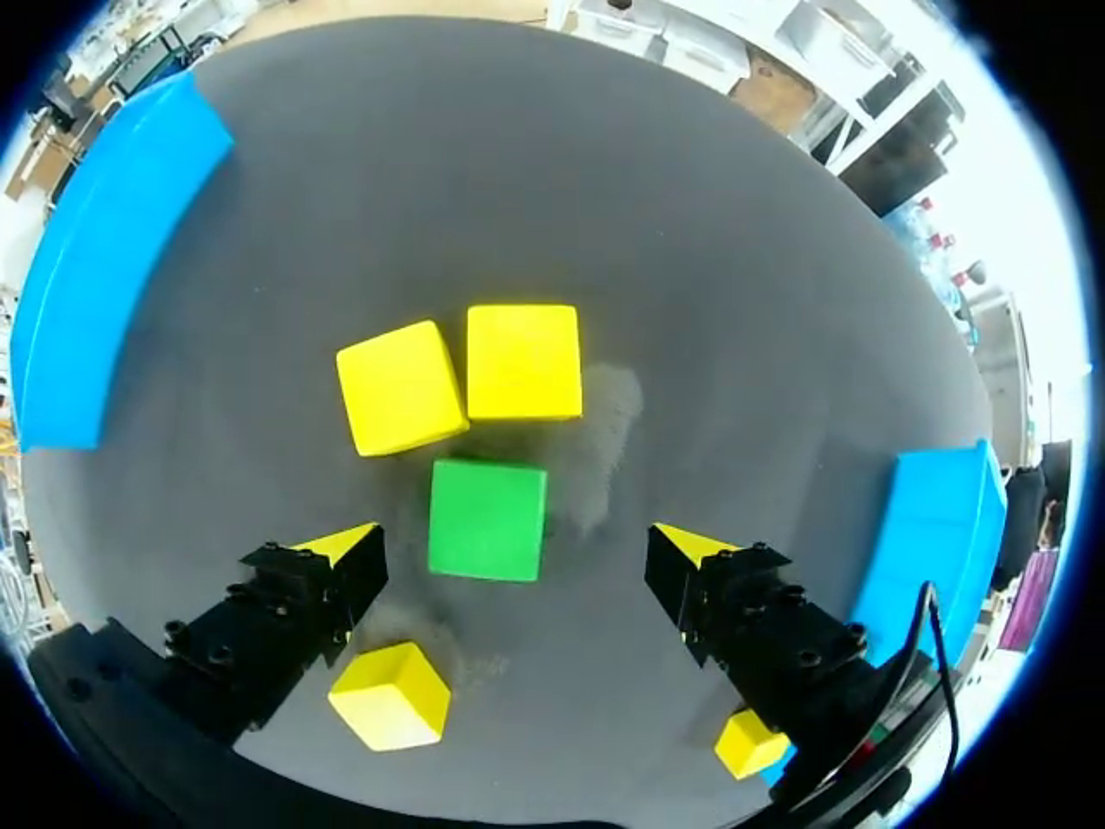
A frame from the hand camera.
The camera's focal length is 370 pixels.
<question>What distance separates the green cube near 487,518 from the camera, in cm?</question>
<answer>8.4 cm</answer>
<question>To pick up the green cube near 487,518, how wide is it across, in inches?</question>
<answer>1.1 in</answer>
